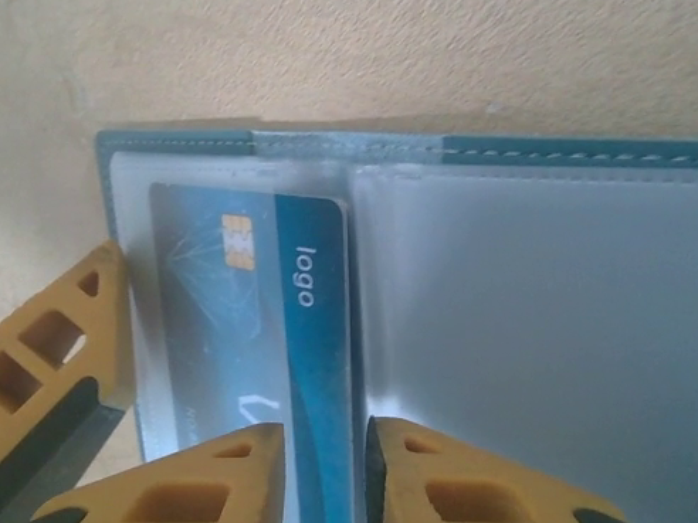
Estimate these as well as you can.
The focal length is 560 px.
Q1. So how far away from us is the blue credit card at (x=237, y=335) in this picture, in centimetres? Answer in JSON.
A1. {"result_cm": 12.8}

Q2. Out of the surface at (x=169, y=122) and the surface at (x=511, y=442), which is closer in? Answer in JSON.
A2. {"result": "surface at (x=511, y=442)"}

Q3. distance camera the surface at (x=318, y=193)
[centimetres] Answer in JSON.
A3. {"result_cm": 10.7}

